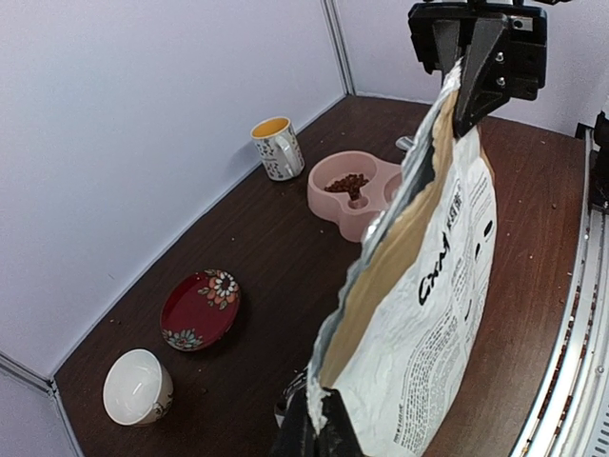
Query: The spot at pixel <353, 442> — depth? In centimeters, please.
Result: 6.4
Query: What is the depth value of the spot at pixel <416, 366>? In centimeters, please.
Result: 14.5
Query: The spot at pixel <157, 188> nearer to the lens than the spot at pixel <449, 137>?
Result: no
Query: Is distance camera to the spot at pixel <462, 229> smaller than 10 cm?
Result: no
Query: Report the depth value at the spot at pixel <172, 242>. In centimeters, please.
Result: 66.6
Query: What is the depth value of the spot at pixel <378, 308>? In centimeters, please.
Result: 11.4
